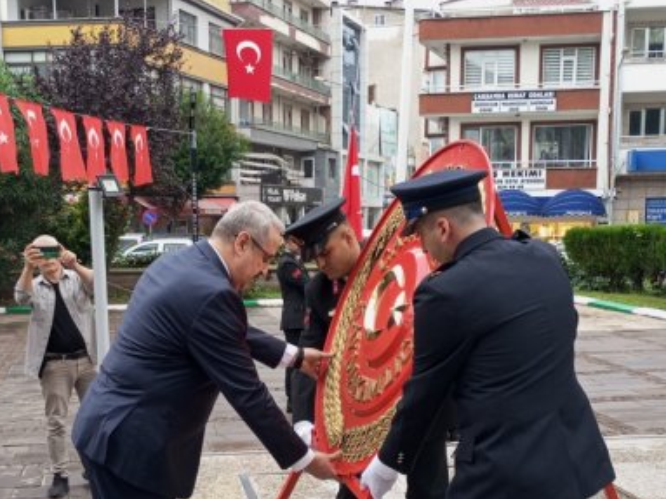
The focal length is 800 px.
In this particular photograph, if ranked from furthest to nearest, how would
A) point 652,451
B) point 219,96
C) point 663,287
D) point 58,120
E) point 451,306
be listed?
point 219,96
point 663,287
point 58,120
point 652,451
point 451,306

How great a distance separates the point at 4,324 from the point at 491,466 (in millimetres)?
14413

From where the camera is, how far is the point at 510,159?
3337cm

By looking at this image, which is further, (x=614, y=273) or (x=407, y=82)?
(x=614, y=273)

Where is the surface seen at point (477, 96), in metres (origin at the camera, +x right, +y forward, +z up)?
(5.64, 32.33, 6.02)

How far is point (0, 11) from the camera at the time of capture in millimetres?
33838

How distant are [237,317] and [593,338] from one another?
11158 millimetres

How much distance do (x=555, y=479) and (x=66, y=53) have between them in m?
21.2

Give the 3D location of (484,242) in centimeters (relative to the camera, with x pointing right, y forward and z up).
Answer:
(45, 247, 2)

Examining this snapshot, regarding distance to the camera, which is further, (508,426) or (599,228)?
(599,228)

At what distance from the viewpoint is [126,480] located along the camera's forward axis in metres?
2.60

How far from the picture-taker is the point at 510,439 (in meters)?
2.34

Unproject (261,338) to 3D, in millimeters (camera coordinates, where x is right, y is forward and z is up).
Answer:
(-308, 3399, -382)

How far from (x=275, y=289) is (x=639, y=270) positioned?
28.8 feet

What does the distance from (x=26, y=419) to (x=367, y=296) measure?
561 centimetres

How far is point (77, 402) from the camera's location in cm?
805

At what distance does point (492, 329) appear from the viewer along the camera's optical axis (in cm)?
233

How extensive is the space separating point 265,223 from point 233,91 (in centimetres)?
1234

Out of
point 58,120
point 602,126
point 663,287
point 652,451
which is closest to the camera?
point 652,451

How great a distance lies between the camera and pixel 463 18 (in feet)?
106

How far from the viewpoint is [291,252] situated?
7643 mm

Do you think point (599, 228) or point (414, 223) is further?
point (599, 228)

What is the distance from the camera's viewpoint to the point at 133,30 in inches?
868
